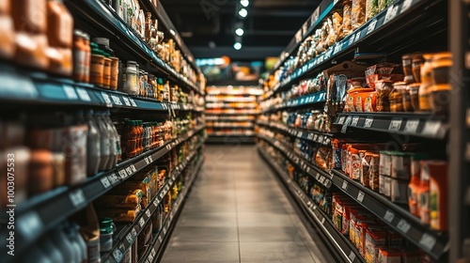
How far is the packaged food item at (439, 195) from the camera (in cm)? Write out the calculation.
Endpoints: (438, 161), (439, 230)
Real span ≈ 26.2 cm
Span in the image = √((439 − 438)² + (230 − 161)²) = 69 px
Focal length ≈ 390 px
Distance = focal length × real span / span in the image = 390 × 26.2 / 69 = 148.1 cm
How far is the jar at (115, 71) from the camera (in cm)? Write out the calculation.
Endpoints: (114, 56), (114, 90)
Real span ≈ 16.8 cm
Span in the image = 90 − 56 = 34 px
Distance = focal length × real span / span in the image = 390 × 16.8 / 34 = 192.7 cm
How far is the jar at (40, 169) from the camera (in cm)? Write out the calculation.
Endpoints: (40, 149), (40, 192)
Real span ≈ 12.6 cm
Span in the image = 192 − 149 = 43 px
Distance = focal length × real span / span in the image = 390 × 12.6 / 43 = 114.3 cm
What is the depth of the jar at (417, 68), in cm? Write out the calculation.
Endpoints: (419, 53), (415, 82)
Real span ≈ 13.2 cm
Span in the image = √((419 − 415)² + (82 − 53)²) = 29 px
Distance = focal length × real span / span in the image = 390 × 13.2 / 29 = 177.5 cm
